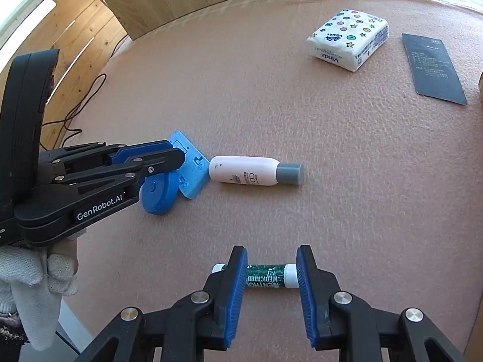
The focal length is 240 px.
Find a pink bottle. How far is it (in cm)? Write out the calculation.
Location: (248, 174)
Endpoints: (254, 185), (257, 157)
Size in the image = sqrt((257 - 254)^2 + (185 - 157)^2) = 28 px
Real size ≈ 2.1 cm
Depth = focal length * real size / size in the image = 240 * 2.1 / 28 = 18.0 cm
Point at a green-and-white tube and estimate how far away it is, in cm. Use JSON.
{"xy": [267, 276], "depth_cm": 14.4}
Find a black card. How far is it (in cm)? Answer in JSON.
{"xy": [434, 69], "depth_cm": 16.4}
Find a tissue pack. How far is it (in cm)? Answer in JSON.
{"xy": [348, 39], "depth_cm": 17.1}
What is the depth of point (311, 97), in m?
0.196
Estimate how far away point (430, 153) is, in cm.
14.6
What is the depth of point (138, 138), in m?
0.265
